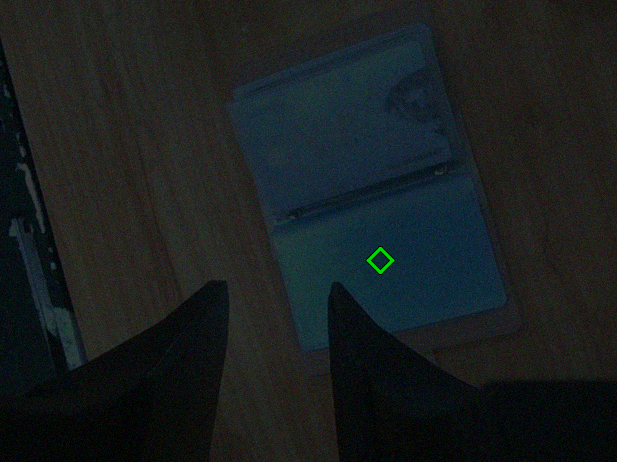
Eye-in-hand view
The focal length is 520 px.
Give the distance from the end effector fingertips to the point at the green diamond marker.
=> About 4.0 in.
